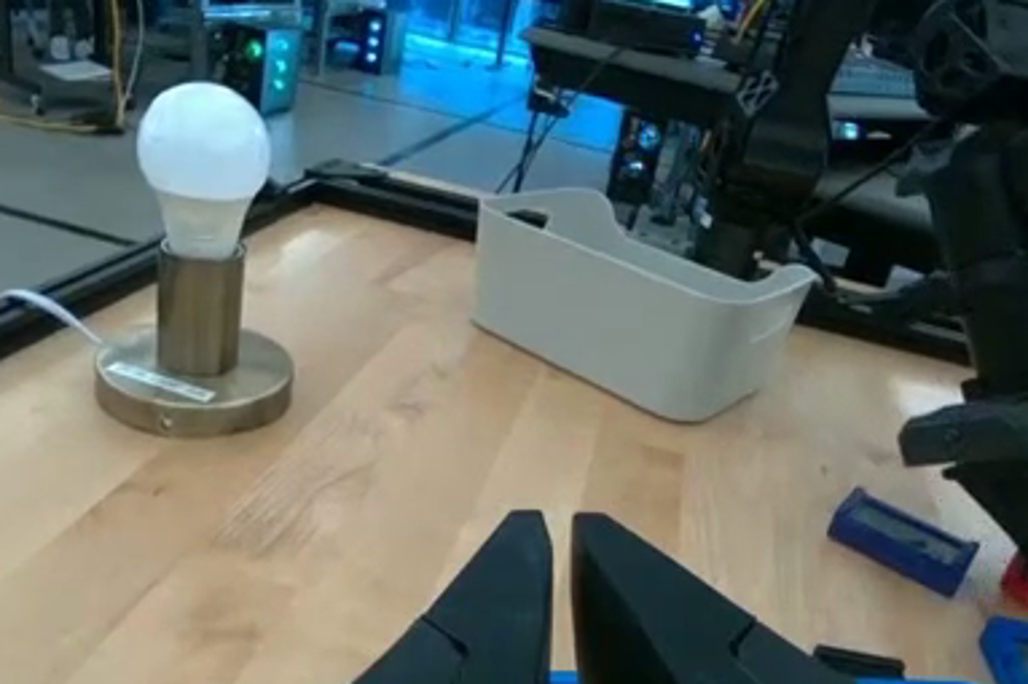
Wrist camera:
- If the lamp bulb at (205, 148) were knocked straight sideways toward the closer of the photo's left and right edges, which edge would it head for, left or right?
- left
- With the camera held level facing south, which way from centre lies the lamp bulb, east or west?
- east
